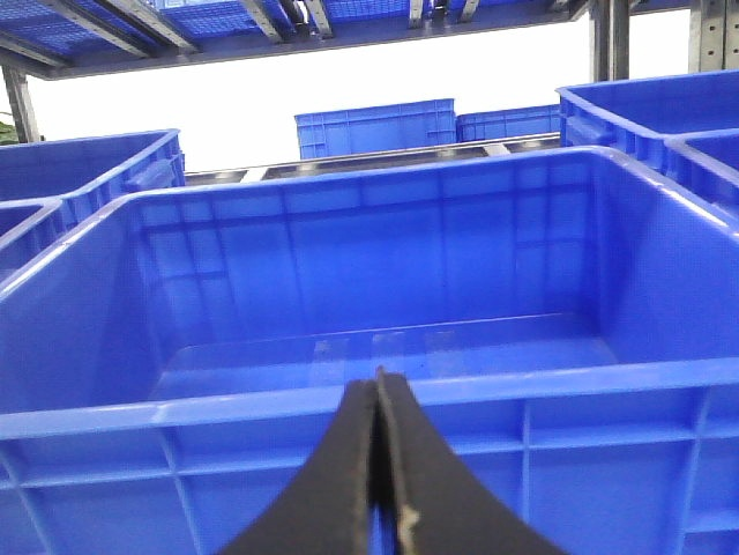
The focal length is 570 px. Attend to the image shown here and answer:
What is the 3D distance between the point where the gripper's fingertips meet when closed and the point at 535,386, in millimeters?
108

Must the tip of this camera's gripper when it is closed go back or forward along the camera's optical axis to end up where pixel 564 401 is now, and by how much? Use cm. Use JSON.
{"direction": "forward", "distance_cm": 9.6}

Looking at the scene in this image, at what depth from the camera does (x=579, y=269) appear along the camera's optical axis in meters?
0.529

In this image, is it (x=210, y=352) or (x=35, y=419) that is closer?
(x=35, y=419)

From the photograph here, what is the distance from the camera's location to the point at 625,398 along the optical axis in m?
0.213

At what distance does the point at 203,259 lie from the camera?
1.738 feet

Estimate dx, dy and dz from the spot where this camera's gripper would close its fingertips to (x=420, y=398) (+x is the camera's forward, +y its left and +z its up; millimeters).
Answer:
(91, -17, -17)

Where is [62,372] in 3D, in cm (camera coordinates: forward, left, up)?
(38.1, 20.1, -7.2)

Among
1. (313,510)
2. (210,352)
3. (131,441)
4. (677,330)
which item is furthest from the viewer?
(210,352)

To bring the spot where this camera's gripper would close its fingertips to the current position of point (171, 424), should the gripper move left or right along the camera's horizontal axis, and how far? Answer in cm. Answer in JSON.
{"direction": "left", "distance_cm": 7.6}

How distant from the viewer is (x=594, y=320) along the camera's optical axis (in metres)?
0.522

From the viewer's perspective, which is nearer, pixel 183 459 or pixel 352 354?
pixel 183 459

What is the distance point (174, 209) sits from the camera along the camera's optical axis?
1.675 feet

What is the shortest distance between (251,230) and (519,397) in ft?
1.177

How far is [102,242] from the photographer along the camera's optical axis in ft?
1.484

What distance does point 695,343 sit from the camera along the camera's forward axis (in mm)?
357

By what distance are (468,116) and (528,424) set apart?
1.809 metres

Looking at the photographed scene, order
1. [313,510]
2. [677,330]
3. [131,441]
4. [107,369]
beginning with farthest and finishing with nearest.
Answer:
[107,369] > [677,330] > [131,441] > [313,510]

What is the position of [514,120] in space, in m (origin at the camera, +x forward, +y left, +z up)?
(1.905, -0.495, 0.478)

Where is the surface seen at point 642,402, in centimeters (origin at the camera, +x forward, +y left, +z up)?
(21.4, -10.3, -5.2)

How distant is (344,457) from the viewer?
0.272ft

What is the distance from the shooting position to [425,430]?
9.1 cm

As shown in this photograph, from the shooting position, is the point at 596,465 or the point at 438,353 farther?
the point at 438,353

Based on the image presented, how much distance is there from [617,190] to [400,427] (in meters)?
0.420

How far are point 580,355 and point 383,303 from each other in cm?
18.0

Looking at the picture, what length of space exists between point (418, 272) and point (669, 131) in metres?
0.513

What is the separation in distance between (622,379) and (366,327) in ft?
1.191
